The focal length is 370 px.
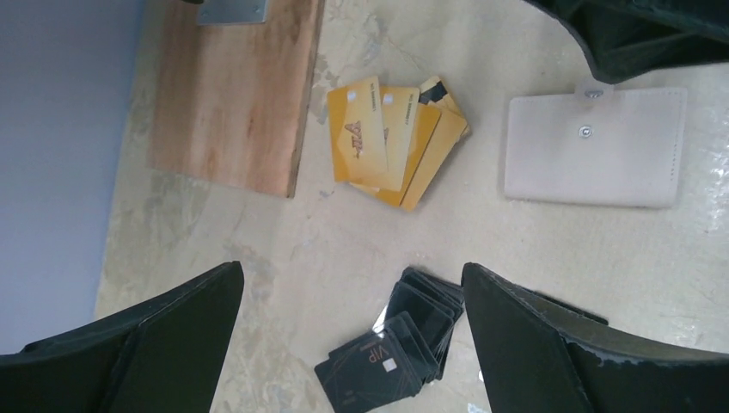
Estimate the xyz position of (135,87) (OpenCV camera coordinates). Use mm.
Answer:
(-311, -161, 483)

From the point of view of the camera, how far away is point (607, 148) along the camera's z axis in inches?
9.73

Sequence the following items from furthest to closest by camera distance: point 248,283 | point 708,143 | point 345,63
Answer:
point 248,283 → point 345,63 → point 708,143

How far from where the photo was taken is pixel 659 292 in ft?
0.823

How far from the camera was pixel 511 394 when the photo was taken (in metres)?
0.098

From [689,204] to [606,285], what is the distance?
7.5 cm

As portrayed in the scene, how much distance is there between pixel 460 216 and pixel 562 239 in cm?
7.8

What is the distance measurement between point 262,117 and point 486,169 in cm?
22.7

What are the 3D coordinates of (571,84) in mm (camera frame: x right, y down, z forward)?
(149, -93, 272)

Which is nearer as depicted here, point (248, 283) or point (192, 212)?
point (248, 283)

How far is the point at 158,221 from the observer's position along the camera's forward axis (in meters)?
0.465

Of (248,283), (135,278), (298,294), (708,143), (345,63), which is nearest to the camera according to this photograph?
(708,143)

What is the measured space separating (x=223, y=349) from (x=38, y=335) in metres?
0.534

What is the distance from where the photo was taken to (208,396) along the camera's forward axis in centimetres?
11.6

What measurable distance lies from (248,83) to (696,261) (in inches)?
16.06

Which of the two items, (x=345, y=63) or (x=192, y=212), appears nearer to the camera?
(x=345, y=63)

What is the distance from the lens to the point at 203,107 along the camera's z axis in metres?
0.412

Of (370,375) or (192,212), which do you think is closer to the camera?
(370,375)

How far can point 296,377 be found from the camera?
1.241ft

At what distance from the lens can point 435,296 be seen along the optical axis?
0.303 meters

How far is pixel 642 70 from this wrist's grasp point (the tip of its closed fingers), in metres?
0.165

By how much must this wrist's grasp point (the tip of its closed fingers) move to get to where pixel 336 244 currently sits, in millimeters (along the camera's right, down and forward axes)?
(-25, 10, 209)

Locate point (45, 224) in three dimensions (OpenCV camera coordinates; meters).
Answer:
(-0.403, 0.018, 0.452)

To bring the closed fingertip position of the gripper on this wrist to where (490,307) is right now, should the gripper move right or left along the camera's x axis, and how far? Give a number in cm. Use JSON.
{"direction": "right", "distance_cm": 4.5}

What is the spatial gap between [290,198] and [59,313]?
0.388m

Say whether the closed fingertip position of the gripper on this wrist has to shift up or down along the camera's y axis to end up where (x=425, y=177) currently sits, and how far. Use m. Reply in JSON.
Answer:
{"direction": "up", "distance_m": 0.050}

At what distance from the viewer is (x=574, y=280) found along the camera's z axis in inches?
10.72
